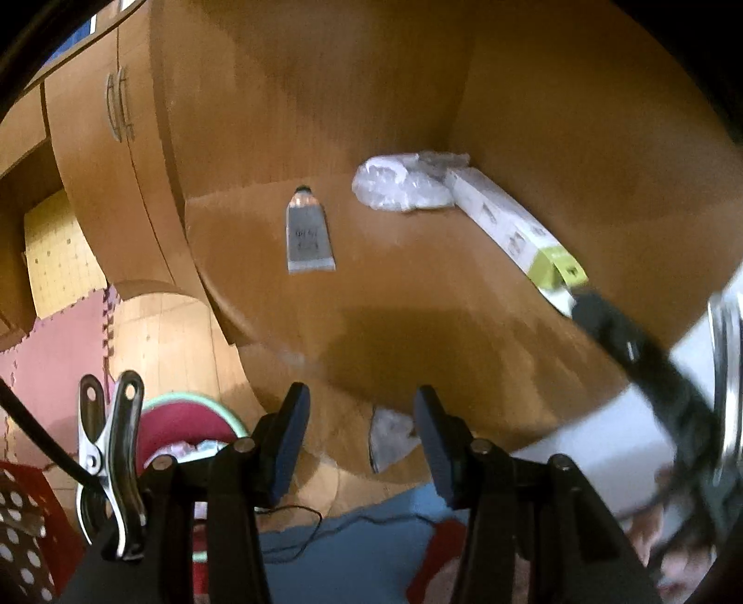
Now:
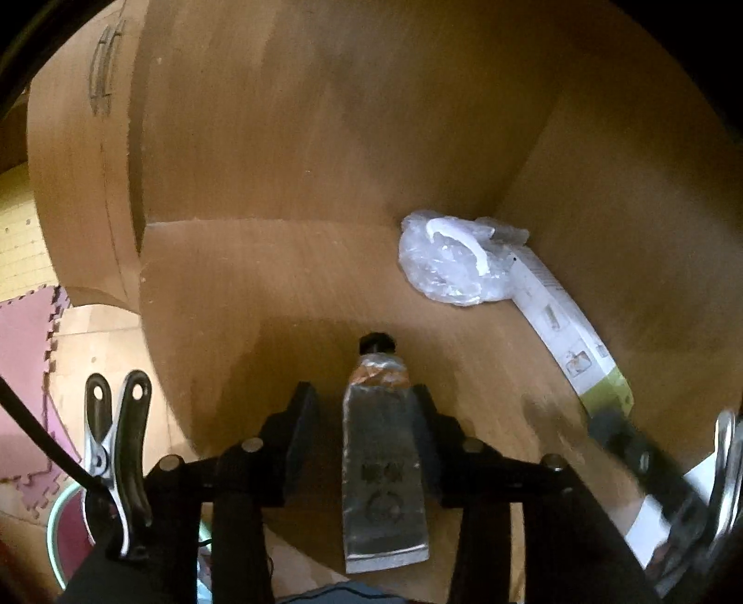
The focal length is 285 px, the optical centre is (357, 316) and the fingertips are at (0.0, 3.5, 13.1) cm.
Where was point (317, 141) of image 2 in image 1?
[284, 125]
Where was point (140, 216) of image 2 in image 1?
[181, 198]
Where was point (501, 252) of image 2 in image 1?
[445, 174]
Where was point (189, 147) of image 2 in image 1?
[204, 149]
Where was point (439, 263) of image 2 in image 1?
[377, 185]
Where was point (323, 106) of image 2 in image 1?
[281, 102]
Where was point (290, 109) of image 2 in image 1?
[261, 110]
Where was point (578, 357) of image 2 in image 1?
[514, 239]
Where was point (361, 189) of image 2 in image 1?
[324, 150]
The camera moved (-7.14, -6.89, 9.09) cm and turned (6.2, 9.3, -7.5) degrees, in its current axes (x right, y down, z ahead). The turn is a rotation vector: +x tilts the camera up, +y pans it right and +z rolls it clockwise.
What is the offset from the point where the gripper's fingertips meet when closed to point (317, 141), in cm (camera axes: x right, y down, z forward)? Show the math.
Match in image 1: (284, 125)
Lens distortion: too large to triangulate
Estimated depth ≈ 18.5 cm
Right of the camera ≈ -3.0 cm
Down from the camera ≈ -13.3 cm
Offset = (right, down, depth) − fingertips = (-3.0, -13.3, 18.5) − (0.0, 3.5, 13.1) = (-3.0, -16.8, 5.4) cm
Between the fingers? no
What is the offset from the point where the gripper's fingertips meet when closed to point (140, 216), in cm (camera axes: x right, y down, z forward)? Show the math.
Match in image 1: (181, 198)
Lens distortion: too large to triangulate
Estimated depth ≈ 16.9 cm
Right of the camera ≈ -17.5 cm
Down from the camera ≈ -8.1 cm
Offset = (right, down, depth) − fingertips = (-17.5, -8.1, 16.9) − (0.0, 3.5, 13.1) = (-17.5, -11.6, 3.8) cm
Between the fingers? no
